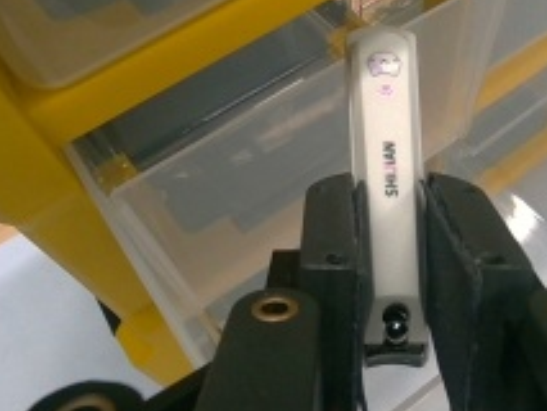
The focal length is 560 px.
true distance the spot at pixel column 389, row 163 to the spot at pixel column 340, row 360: 1.3 inches
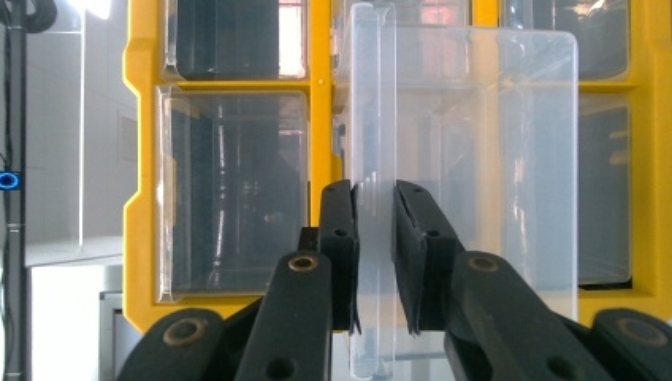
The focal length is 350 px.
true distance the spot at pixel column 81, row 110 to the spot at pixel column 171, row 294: 75.1 inches
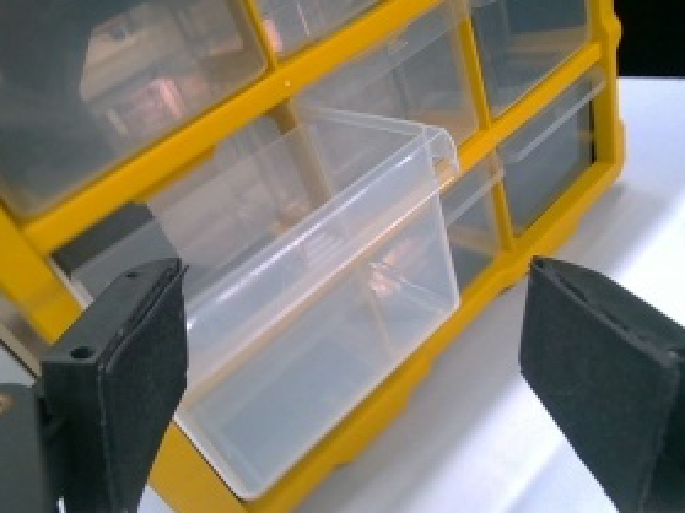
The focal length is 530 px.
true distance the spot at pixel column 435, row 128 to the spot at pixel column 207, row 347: 3.9 inches
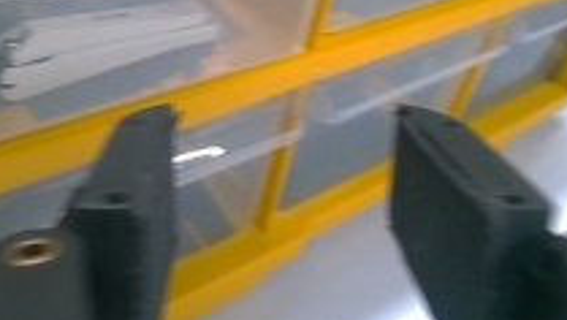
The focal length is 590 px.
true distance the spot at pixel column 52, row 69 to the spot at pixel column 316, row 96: 3.8 inches
